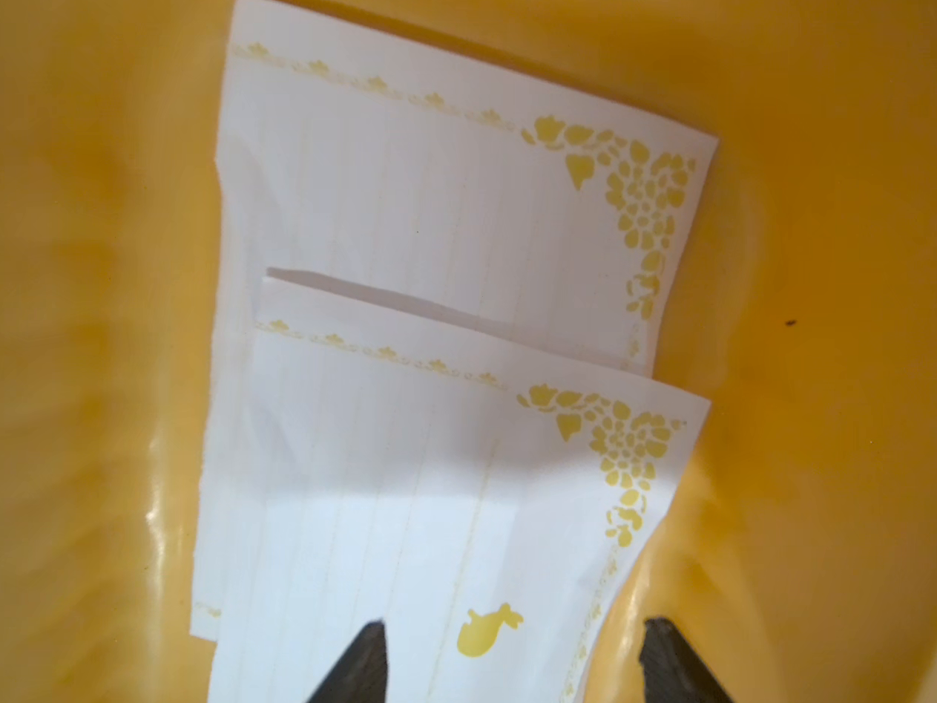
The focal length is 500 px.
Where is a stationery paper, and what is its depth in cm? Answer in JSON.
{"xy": [464, 471], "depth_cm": 11.9}
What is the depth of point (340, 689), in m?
0.075
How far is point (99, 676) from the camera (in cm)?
12.2
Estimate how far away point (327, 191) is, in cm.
10.3
